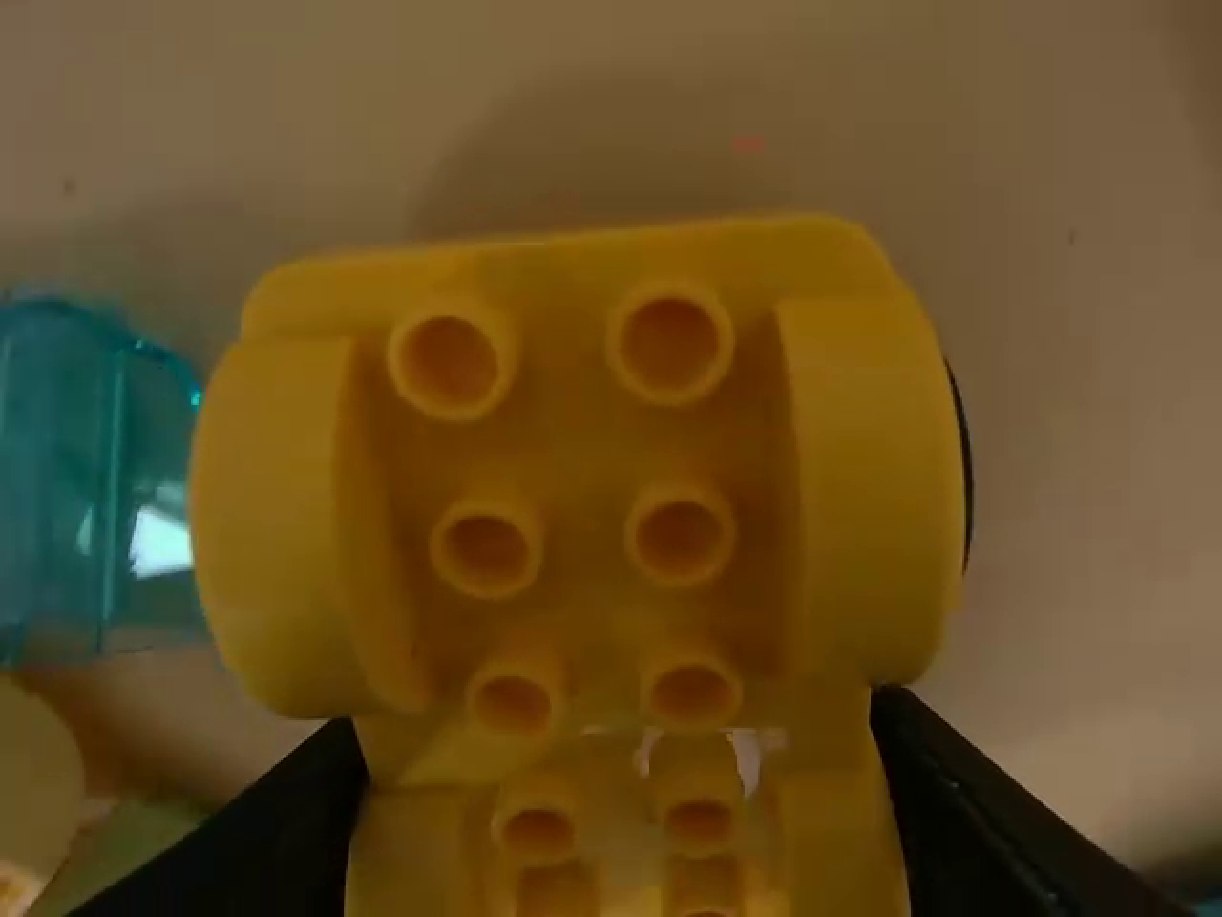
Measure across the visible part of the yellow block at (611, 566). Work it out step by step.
Actual span ≈ 5.5 cm
Endpoints: (197, 566), (963, 566)
Apparent span = 963 - 197 = 766 px
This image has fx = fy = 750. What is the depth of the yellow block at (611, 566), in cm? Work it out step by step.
Depth = focal length × actual span / apparent span = 750 × 5.5 / 766 = 5.4 cm
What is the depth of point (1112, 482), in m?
0.083
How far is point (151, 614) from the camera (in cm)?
8.6
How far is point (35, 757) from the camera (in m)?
0.093
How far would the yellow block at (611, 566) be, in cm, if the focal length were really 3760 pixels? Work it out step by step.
Depth = focal length × actual span / apparent span = 3760 × 5.5 / 766 = 27.0 cm
